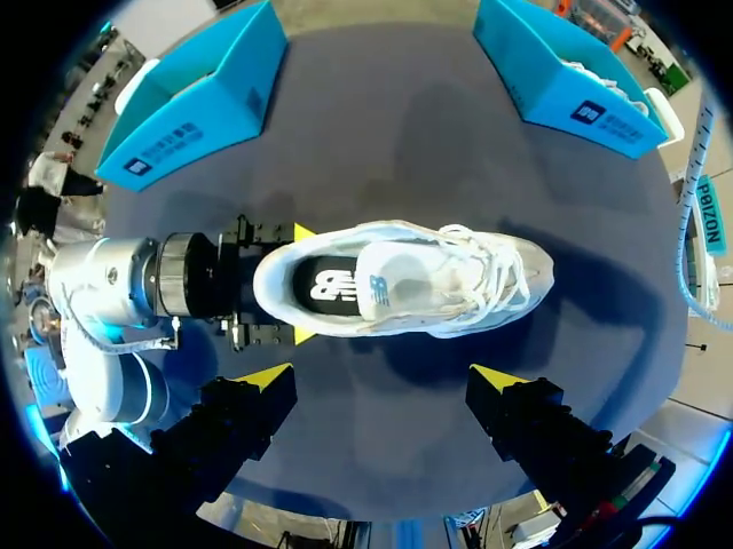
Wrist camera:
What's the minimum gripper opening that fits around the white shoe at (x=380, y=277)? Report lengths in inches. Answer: Approximately 3.1 in.
